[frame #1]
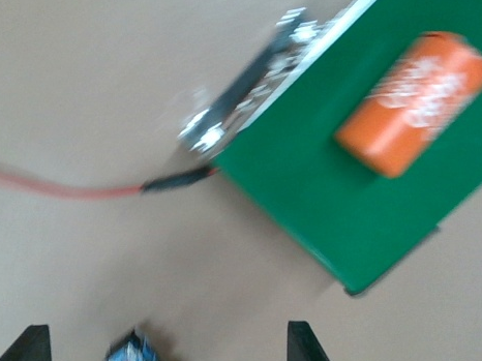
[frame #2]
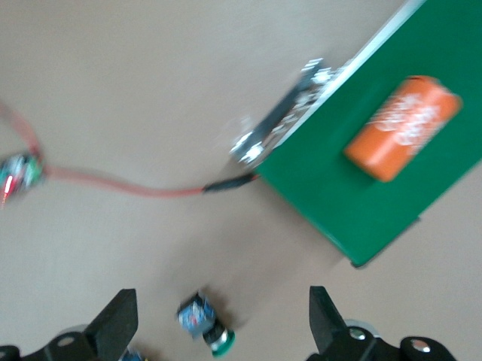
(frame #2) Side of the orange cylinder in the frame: right.
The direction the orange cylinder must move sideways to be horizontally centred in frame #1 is left.
